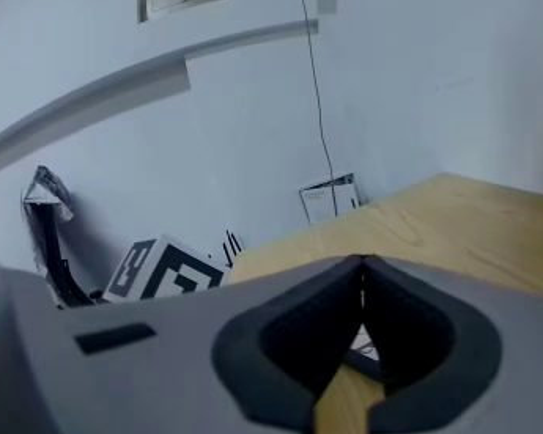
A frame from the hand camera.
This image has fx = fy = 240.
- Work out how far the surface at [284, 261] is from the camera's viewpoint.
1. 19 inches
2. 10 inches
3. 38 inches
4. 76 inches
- 1.
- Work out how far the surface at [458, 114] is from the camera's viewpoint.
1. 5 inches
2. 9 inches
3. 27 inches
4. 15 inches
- 4.
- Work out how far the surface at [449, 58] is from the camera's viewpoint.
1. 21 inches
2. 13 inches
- 2.
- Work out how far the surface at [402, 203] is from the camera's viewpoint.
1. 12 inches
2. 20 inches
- 2.
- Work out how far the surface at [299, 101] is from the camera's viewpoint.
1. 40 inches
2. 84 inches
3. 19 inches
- 1.
